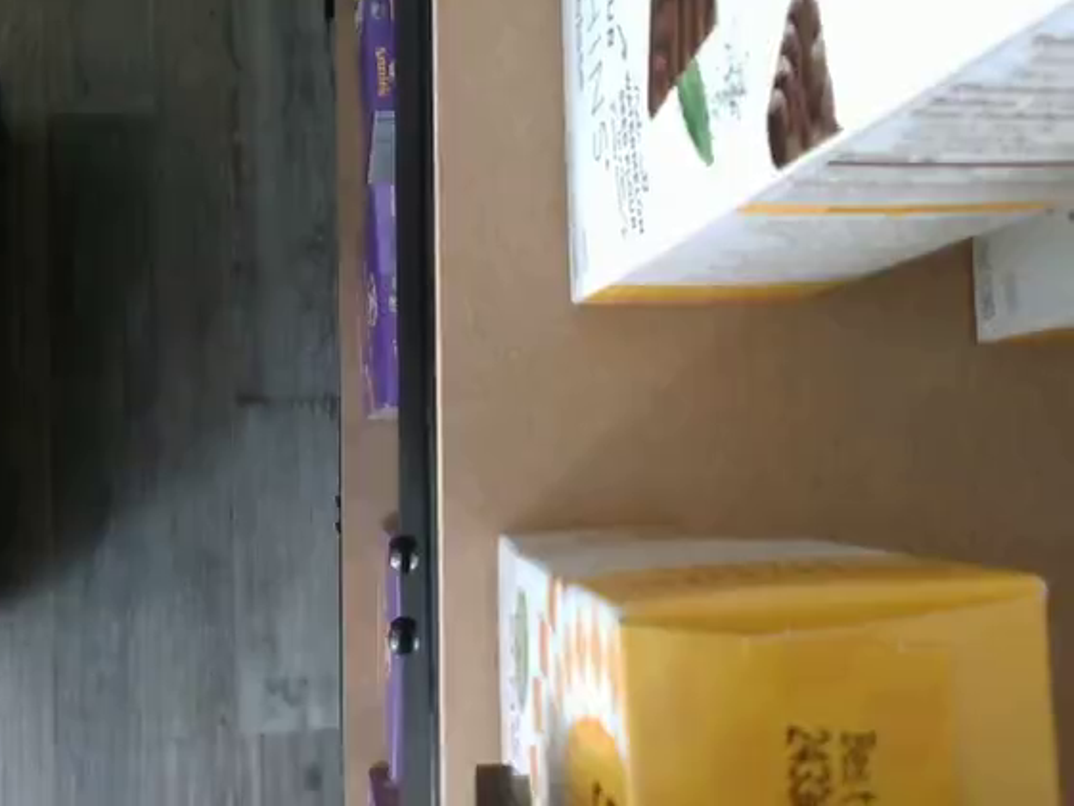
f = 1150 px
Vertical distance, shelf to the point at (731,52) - 104 millimetres
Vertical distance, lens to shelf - 246 millimetres
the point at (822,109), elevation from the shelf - 127 millimetres
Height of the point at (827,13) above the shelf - 131 millimetres
